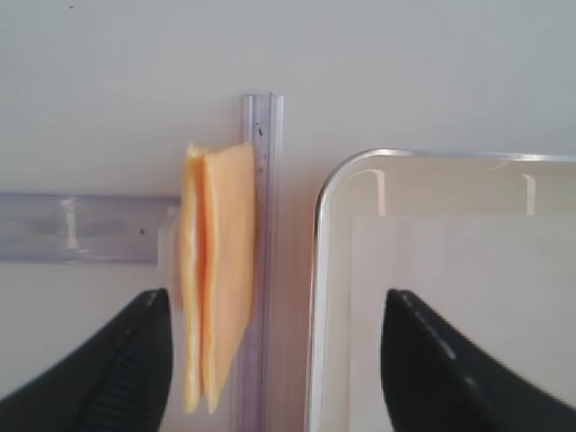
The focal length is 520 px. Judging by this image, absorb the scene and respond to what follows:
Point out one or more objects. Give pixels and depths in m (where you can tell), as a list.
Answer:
- cream-white rectangular tray (327, 276): 0.266 m
- clear plastic holder rack (38, 228)

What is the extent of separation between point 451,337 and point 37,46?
0.753 feet

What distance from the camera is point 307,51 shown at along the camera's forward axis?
0.245 metres

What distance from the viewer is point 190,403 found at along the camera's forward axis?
16.8 cm

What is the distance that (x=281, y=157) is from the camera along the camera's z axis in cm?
25.4

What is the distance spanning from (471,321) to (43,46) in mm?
251

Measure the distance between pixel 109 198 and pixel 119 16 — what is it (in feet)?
0.285

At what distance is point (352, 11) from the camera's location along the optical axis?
9.52 inches

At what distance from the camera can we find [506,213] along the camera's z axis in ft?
0.868

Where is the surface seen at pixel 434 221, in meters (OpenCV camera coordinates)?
(0.074, 0.003, 0.264)

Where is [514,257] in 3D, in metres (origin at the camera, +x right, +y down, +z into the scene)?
(0.114, 0.021, 0.269)

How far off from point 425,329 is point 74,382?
0.202ft

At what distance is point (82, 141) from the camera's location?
24.9cm

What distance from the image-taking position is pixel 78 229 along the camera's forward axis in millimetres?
257

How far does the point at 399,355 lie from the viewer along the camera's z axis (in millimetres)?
110

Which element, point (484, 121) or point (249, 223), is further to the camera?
point (484, 121)

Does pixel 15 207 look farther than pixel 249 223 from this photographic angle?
Yes

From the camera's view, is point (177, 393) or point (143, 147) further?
point (177, 393)
